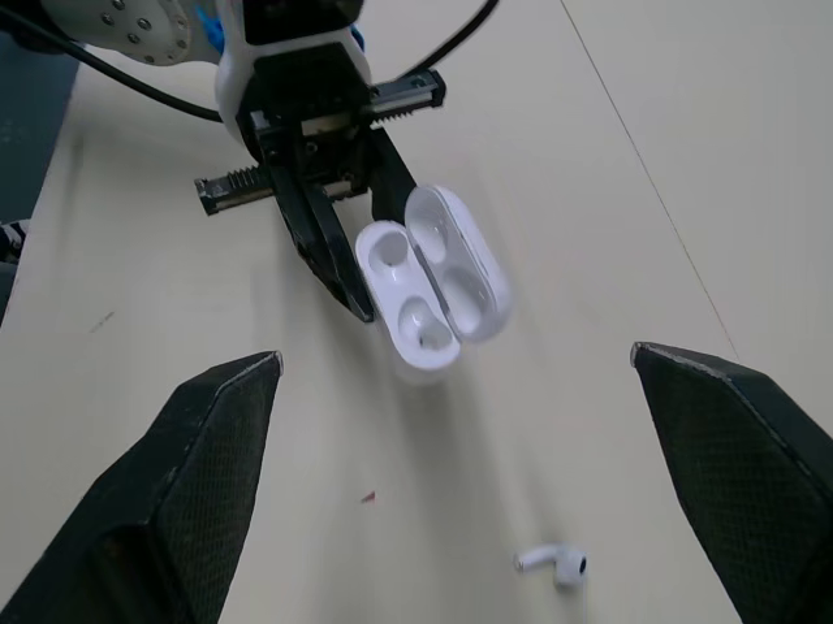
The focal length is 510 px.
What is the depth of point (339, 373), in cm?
26.0
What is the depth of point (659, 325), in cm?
31.0
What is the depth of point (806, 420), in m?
0.07
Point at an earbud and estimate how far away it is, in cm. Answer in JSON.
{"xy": [568, 559], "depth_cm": 23.1}
